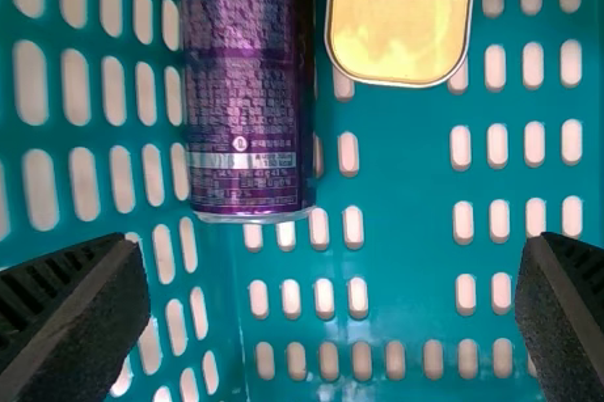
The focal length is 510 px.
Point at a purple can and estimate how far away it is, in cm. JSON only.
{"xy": [248, 67], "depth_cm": 20.2}
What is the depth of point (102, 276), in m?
0.099
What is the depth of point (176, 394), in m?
0.226
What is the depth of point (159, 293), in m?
0.216
